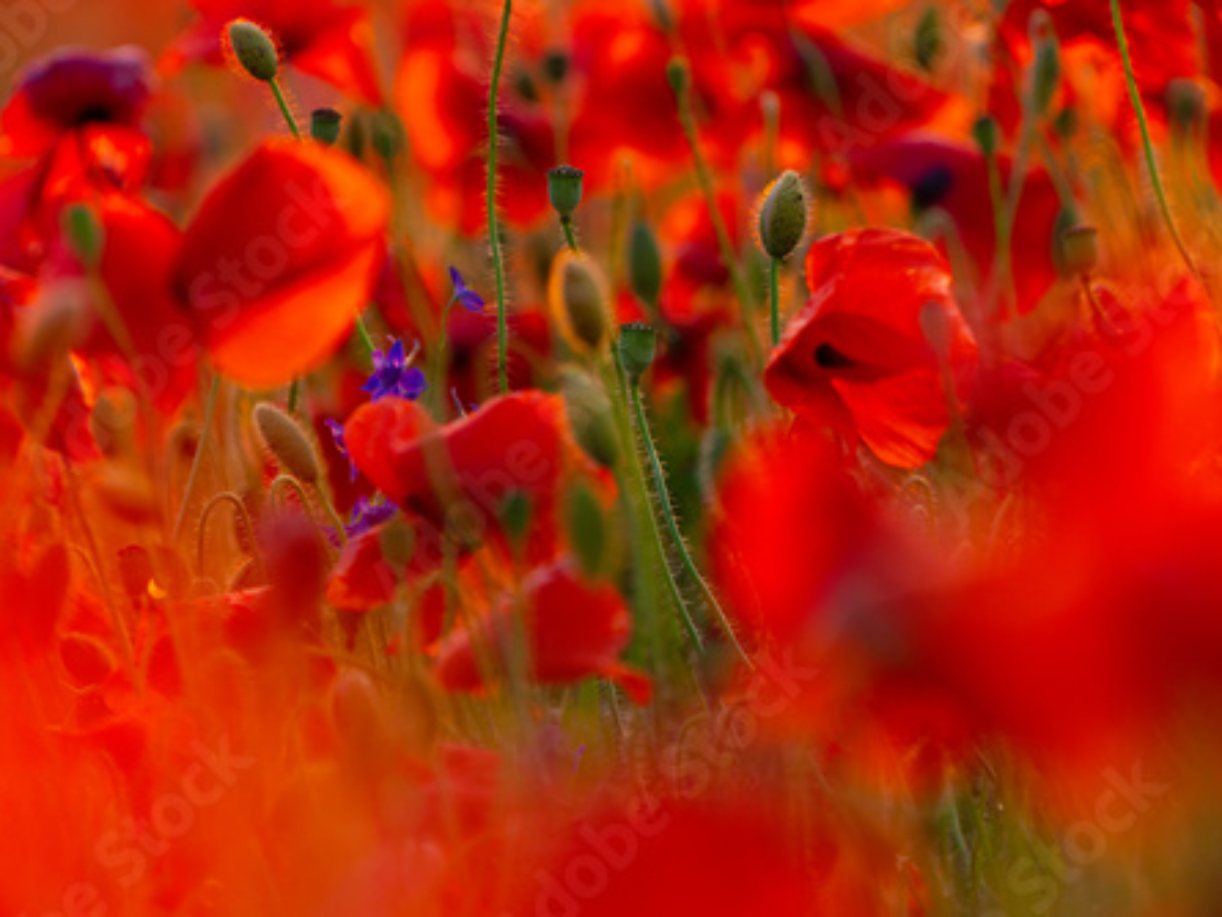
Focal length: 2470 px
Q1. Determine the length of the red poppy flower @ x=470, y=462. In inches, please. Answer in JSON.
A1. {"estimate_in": 2.7}

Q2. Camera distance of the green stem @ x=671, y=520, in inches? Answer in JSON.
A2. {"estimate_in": 27.9}

